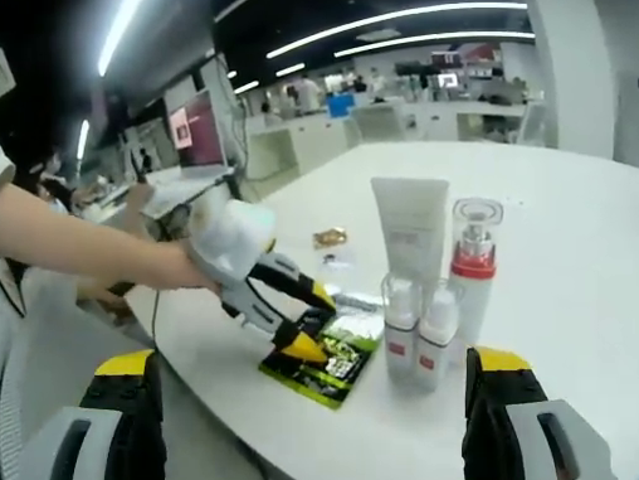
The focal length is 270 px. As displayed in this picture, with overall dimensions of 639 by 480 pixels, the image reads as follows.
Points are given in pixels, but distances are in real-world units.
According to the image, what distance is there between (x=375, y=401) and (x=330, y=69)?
5690 millimetres

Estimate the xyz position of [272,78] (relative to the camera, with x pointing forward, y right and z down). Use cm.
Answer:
(460.4, -92.7, -323.7)

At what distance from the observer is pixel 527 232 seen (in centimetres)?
37.2

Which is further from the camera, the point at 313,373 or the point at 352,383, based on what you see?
the point at 313,373

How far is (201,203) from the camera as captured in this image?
199 millimetres

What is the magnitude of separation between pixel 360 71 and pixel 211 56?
5.283 m

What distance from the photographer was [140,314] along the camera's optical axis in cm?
42.9

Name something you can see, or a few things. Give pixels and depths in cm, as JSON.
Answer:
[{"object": "pack", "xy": [333, 368], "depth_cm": 26.9}, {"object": "tube", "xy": [410, 229], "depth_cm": 19.8}]

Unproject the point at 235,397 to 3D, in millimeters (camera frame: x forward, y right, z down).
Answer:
(255, -94, 180)

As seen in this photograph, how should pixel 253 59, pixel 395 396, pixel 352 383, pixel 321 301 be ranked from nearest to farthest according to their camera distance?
pixel 395 396 → pixel 352 383 → pixel 321 301 → pixel 253 59

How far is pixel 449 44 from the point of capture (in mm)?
3536

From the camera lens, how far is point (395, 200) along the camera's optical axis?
197 millimetres

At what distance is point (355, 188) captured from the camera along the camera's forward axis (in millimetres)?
724

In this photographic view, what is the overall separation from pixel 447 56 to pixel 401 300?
5361 millimetres

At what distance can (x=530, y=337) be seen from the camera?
21.9cm

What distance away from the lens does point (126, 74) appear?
0.688 metres

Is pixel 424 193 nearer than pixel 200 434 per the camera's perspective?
Yes

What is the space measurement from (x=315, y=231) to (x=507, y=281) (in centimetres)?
38.1
